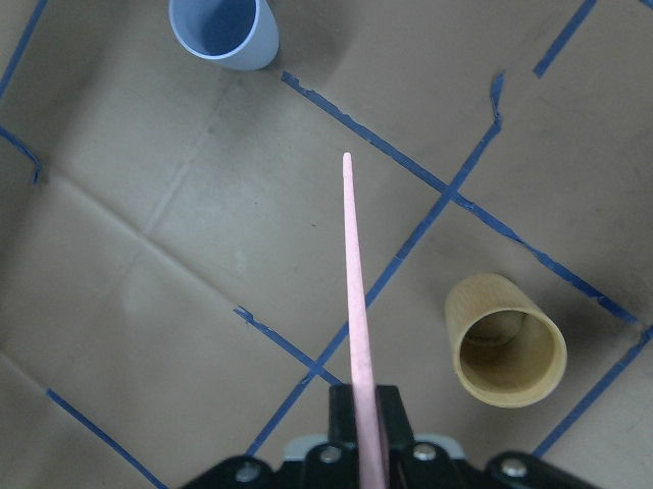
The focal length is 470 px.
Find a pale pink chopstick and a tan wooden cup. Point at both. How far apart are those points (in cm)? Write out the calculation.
Pale pink chopstick: at (352, 252), depth: about 24.2 cm
Tan wooden cup: at (508, 350), depth: about 45.3 cm
Offset across the image: about 18.8 cm
Depth offset = 45.3 - 24.2 = 21.1 cm
Total distance = sqrt(offset across the image^2 + depth offset^2) = sqrt(18.8^2 + 21.1^2) = 28.3 cm
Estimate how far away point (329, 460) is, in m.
0.110
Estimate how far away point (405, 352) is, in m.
0.506
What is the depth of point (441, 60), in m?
0.458
